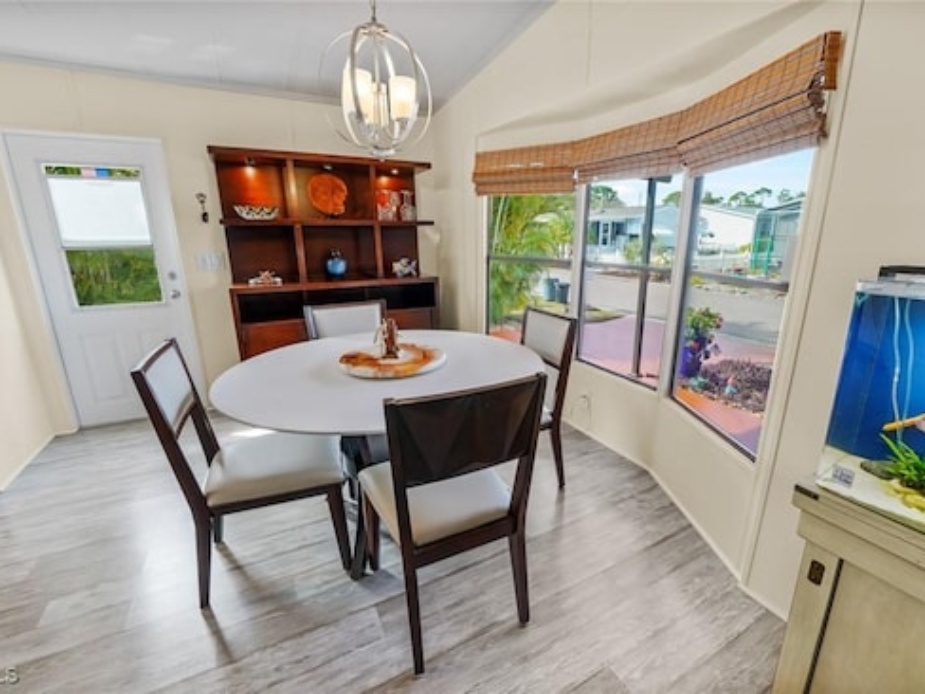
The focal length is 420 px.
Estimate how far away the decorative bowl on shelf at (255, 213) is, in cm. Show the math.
Opposite edges: (232, 209), (279, 213)
True span ≈ 34.8 cm
Span in the image = √((279 − 232)² + (213 − 209)²) = 47 px
Distance = focal length × true span / span in the image = 420 × 34.8 / 47 = 311.0 cm
